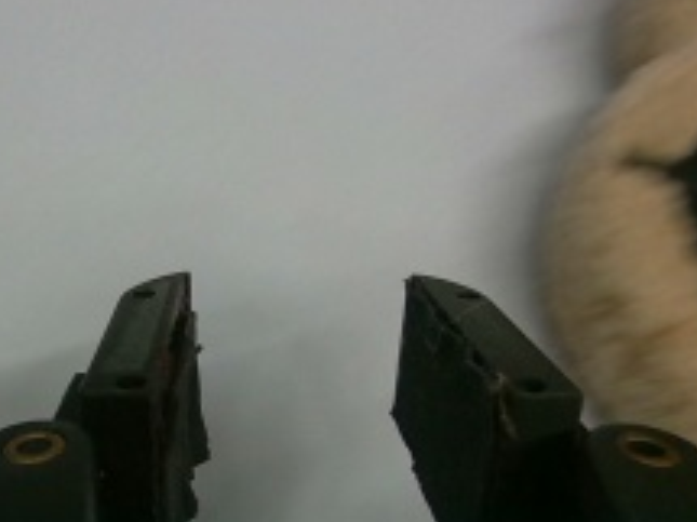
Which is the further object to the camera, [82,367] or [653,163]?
[653,163]

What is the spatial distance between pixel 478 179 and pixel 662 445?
11.9 centimetres

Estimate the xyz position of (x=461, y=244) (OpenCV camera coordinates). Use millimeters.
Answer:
(26, -4, 174)

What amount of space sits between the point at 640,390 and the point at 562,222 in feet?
0.13

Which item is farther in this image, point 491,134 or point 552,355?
point 491,134

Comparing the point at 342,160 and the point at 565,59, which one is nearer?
the point at 342,160

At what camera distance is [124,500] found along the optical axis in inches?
2.90

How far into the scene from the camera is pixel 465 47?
218 millimetres

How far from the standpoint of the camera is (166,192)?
161mm

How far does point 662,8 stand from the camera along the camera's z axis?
0.20 m

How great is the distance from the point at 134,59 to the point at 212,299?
0.08m

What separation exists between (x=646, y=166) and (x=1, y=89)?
0.15 meters

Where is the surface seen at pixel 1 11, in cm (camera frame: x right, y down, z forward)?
(-9.3, -6.7, 18.1)

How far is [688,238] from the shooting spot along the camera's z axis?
0.504ft

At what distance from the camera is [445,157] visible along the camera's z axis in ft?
0.62

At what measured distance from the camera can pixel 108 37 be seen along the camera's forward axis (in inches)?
7.29

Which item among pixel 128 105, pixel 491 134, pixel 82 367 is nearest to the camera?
pixel 82 367

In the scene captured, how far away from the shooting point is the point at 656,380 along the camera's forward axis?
13.6 centimetres

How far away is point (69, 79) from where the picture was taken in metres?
0.17

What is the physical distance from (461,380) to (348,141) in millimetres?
109

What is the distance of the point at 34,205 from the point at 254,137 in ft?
0.19

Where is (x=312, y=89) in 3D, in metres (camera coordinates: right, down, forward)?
(-0.010, -0.046, 0.192)

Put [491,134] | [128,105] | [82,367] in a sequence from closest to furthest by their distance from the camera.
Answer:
[82,367]
[128,105]
[491,134]
